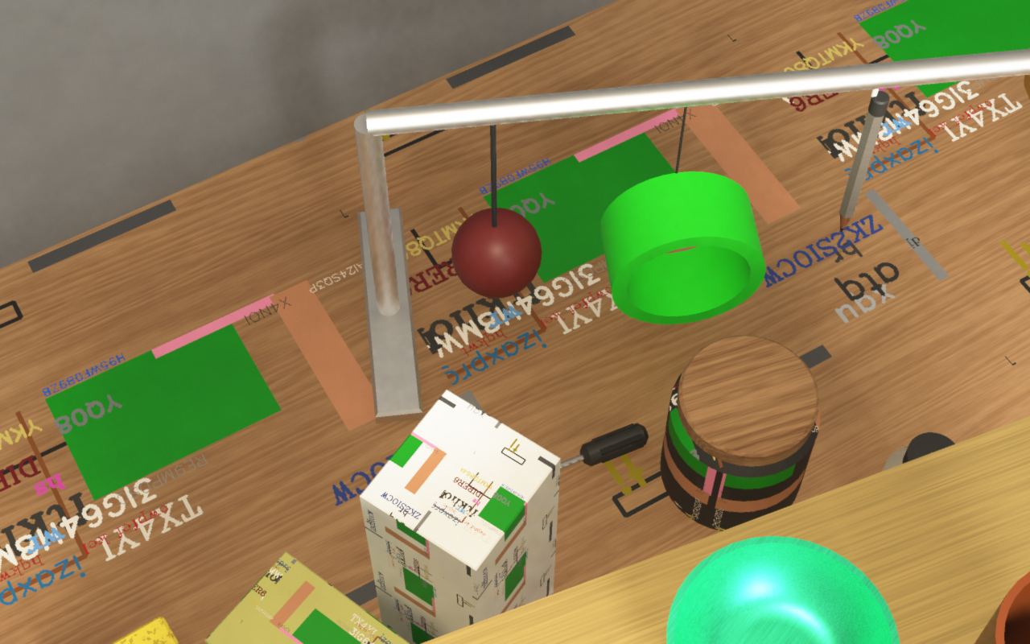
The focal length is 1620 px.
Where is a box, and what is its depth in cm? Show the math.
Position in the image: (460, 522)
Opposite edges: (365, 528), (557, 494)
Size in the image = sqrt((557 - 365)**2 + (528 - 494)**2) = 195 px
Real size ~ 9.9 cm
Depth = focal length * real size / size in the image = 1620 * 9.9 / 195 = 82.2 cm
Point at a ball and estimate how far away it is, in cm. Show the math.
Position in the image: (496, 253)
Opposite edges: (451, 253), (541, 253)
Size in the image = 541 - 451 = 90 px
Real size ~ 5.5 cm
Depth = focal length * real size / size in the image = 1620 * 5.5 / 90 = 99.0 cm
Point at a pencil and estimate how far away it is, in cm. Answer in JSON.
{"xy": [863, 156], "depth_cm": 97.0}
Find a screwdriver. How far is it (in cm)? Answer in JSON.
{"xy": [611, 445], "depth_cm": 99.9}
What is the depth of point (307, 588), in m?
0.882
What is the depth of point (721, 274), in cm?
102.2
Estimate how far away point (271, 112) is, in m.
1.109
